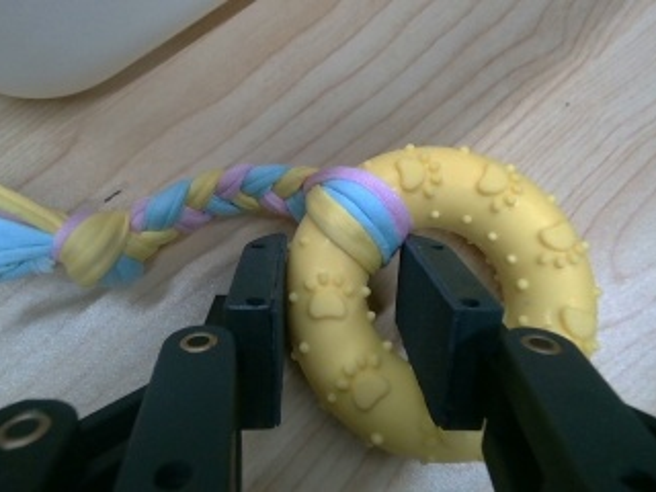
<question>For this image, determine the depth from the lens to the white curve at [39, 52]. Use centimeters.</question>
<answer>Approximately 10.0 cm.</answer>
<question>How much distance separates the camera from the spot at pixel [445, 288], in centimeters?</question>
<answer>Approximately 7.3 cm.</answer>
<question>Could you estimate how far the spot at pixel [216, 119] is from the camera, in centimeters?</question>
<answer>Approximately 12.6 cm.</answer>
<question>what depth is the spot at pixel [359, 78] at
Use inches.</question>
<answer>Approximately 5.2 in.</answer>
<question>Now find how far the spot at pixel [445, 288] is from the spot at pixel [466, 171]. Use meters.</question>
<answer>Approximately 0.028 m.</answer>
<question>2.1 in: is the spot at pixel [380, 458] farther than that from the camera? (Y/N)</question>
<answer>Y.</answer>
